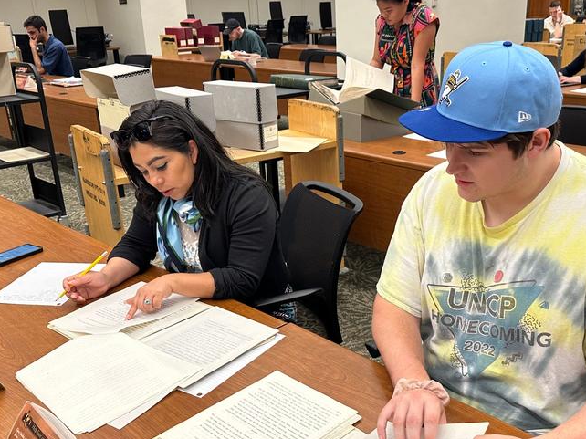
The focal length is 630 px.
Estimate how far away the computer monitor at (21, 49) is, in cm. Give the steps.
Edge pixels: (20, 33), (25, 62)
Real size ~ 32.5 cm
Size in the image = sqrt((25 - 20)**2 + (62 - 33)**2) = 29 px
Depth = focal length * real size / size in the image = 630 * 32.5 / 29 = 706.0 cm
